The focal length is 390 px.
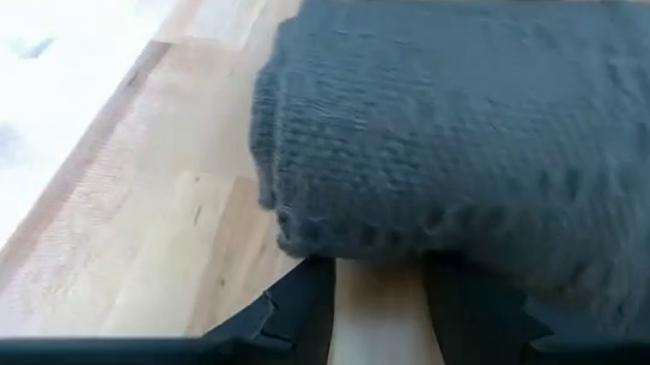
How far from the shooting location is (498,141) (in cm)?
7.9

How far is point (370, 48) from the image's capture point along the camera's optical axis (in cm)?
9.1

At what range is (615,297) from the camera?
8.2 cm

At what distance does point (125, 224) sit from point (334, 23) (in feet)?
0.309

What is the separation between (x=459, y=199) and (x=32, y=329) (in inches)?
4.88

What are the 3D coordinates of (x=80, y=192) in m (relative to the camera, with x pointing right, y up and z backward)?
(-0.086, -0.004, -0.141)

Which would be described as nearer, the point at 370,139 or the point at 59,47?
the point at 370,139

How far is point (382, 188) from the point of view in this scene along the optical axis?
81 millimetres

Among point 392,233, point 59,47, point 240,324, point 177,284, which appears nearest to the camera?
point 240,324

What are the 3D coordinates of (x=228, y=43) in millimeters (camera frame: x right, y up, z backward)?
(-44, 64, -184)

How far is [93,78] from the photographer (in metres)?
0.175

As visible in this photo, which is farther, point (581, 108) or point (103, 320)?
point (103, 320)

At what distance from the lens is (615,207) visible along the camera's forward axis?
7.7 centimetres

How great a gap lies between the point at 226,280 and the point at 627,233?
4.14 inches

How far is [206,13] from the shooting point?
0.197 meters

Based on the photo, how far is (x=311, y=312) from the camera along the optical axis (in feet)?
0.221

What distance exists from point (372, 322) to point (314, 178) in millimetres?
52

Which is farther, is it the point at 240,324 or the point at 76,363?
the point at 240,324

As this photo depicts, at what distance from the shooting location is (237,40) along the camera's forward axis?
0.605 feet

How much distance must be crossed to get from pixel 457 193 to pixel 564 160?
23 millimetres

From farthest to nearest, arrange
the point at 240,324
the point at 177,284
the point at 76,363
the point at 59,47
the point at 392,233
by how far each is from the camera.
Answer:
the point at 59,47, the point at 177,284, the point at 392,233, the point at 240,324, the point at 76,363

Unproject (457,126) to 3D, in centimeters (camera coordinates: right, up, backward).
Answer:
(2.8, 1.2, -8.0)

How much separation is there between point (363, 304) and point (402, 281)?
0.014 metres
